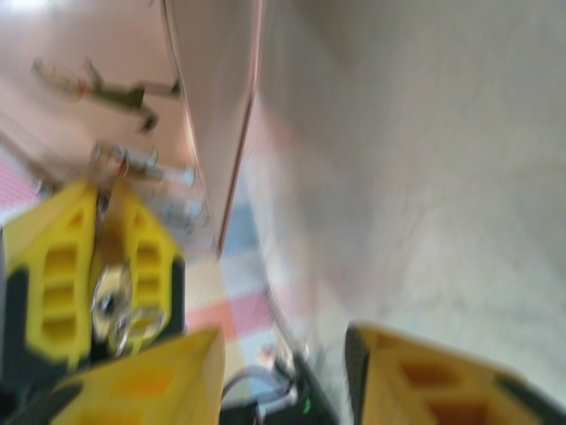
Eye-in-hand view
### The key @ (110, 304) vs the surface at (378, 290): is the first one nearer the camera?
Yes

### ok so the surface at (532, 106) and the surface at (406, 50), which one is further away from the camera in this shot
The surface at (406, 50)

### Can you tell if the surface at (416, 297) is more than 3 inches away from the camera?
Yes

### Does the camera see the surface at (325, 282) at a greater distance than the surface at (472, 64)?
Yes

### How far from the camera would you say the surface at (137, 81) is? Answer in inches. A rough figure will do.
About 4 inches

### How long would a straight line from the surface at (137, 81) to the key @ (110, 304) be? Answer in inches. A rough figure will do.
About 3 inches

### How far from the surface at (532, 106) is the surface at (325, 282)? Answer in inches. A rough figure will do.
About 8 inches

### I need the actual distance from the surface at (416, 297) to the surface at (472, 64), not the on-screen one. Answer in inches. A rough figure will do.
About 4 inches

